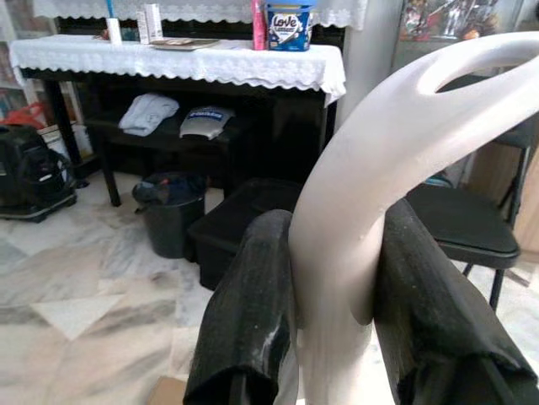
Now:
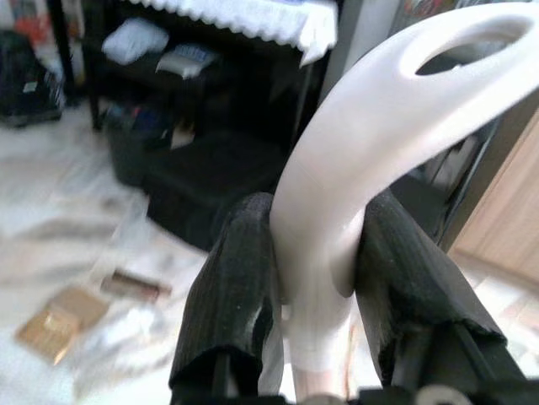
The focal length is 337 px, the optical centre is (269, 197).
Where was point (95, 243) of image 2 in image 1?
[162, 324]
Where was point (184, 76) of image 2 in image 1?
[210, 135]
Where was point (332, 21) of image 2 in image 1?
[341, 63]
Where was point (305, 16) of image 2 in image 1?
[323, 61]
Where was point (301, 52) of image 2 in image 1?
[326, 93]
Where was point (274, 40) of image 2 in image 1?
[295, 86]
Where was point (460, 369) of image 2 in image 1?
on the gripper
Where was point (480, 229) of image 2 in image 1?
[522, 221]
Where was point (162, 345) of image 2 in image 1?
out of view
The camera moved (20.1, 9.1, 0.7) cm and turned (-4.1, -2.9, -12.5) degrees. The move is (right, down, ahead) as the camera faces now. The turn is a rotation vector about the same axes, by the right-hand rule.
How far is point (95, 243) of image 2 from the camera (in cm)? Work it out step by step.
Same point in image 1: (162, 324)
Lens distortion: small
Corrected for the turn = (162, 324) rotated by (4.1, 2.9, 12.5) degrees = (161, 272)
Disparity in x = 161 − 95 = 66 px
Pixels from centre = 161 − 269 = -108 px
Depth = (focal length × move right − pixels from centre × move ahead) ÷ disparity = (337 × 20.1 − (-108) × 0.7) ÷ 66 = (6773.7 − (-75.6)) ÷ 66 = 6849.3 ÷ 66 = 103.8 cm
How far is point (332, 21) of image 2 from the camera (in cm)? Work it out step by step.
Same point in image 1: (341, 63)
Lens distortion: small
Corrected for the turn = (341, 63) rotated by (4.1, 2.9, 12.5) degrees = (393, 54)
Disparity in x = 393 − 332 = 61 px
Pixels from centre = 393 − 269 = 124 px
Depth = (focal length × move right − pixels from centre × move ahead) ÷ disparity = (337 × 20.1 − 124 × 0.7) ÷ 61 = (6773.7 − 86.8) ÷ 61 = 6686.9 ÷ 61 = 109.6 cm
